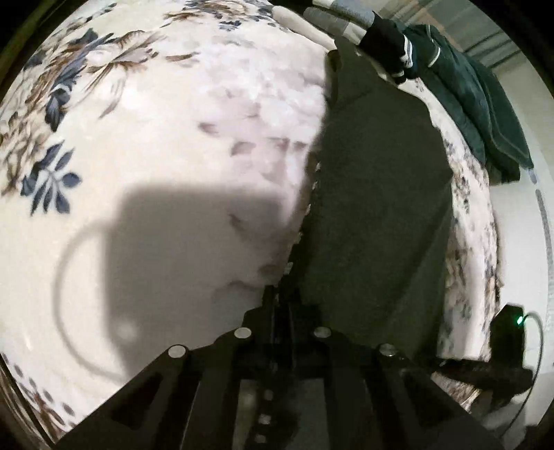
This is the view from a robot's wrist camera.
> Does the surface at (293, 244) lie beyond 20cm of the camera?
No
> What is the depth value of the surface at (119, 266)? Roughly is fine. Use a full sentence.
From the viewpoint of this photo, the surface at (119, 266) is 10cm away.
> What's the range from the camera to the surface at (201, 212)? Roughly is fine. Use a full sentence.
The camera's distance to the surface at (201, 212) comes out to 12cm.
> How far does the camera sit from the surface at (295, 319)? Roughly is fine. Tell me briefly.
The depth of the surface at (295, 319) is 9cm.
